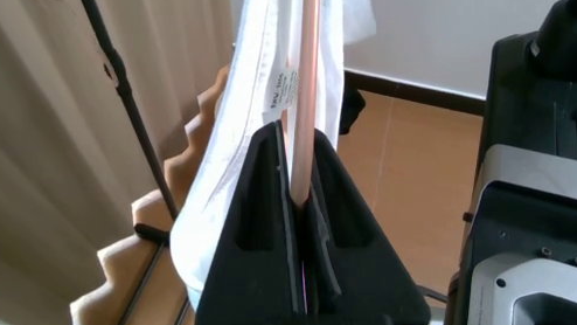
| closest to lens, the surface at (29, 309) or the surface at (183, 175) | surface at (29, 309) |
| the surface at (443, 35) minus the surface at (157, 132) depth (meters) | 0.22 |
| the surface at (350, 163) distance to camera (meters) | 1.55 |
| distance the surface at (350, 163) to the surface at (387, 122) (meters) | 0.29 |
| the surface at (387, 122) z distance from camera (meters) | 1.68 |
